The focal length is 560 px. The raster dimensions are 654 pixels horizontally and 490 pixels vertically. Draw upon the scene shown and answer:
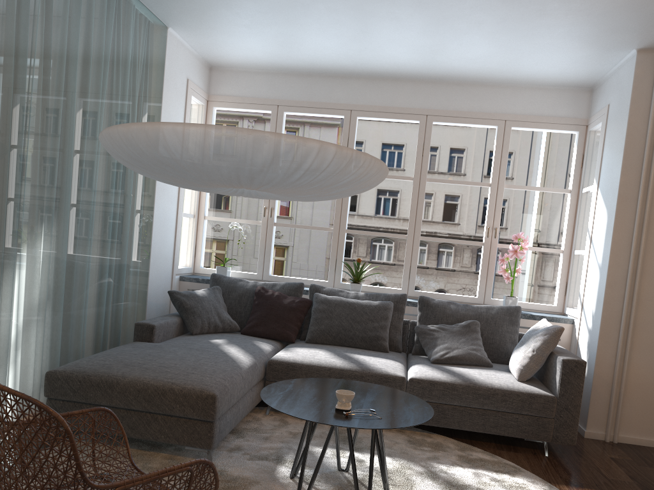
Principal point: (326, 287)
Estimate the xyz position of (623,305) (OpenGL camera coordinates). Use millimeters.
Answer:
(2130, -128, -4055)

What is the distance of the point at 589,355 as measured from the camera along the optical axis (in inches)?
167

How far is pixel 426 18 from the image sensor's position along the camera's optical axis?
3779mm

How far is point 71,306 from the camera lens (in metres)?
3.52

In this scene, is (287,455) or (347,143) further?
(347,143)

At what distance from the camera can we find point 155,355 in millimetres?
3455

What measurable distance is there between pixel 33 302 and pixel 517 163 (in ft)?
187

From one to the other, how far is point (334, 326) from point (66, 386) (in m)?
2.05

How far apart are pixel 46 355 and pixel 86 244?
75 centimetres

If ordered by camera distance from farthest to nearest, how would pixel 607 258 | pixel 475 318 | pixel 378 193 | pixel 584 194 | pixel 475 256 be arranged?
pixel 378 193 > pixel 475 256 > pixel 584 194 > pixel 475 318 > pixel 607 258

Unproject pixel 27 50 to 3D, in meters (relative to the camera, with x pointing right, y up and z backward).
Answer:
(-1.54, 1.22, -2.90)

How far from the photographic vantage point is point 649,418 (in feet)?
13.4

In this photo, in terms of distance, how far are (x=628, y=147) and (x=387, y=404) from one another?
8.90 ft

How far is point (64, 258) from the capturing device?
340cm

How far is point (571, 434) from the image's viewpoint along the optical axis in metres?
3.61

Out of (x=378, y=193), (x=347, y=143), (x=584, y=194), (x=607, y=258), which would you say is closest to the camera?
(x=607, y=258)

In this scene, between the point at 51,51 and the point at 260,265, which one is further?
the point at 260,265

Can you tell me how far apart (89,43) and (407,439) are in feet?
10.4

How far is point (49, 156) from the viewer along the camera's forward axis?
10.4 feet

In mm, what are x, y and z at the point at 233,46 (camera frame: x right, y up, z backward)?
(-781, 2010, -4714)

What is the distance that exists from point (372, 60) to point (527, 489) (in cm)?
349

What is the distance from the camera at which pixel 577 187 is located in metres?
4.94

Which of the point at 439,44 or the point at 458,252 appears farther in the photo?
the point at 458,252
